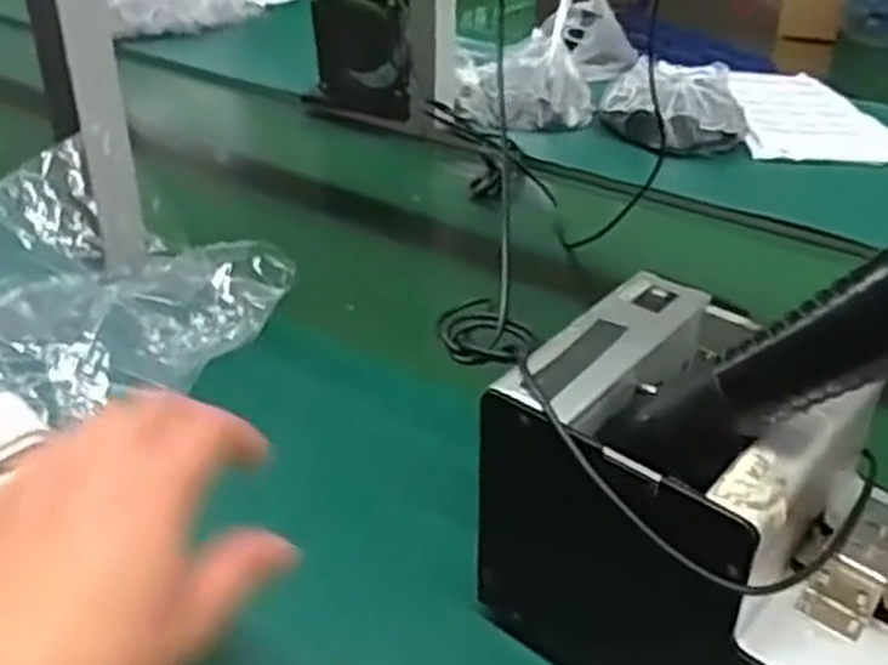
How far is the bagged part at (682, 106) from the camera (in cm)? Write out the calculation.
Edge pixels: (597, 108), (746, 121)
Actual span ≈ 16.9 cm
Span in the image = sqrt((746 - 597)^2 + (121 - 108)^2) = 150 px
Focal length ≈ 920 px
Distance = focal length * actual span / span in the image = 920 * 16.9 / 150 = 103.7 cm
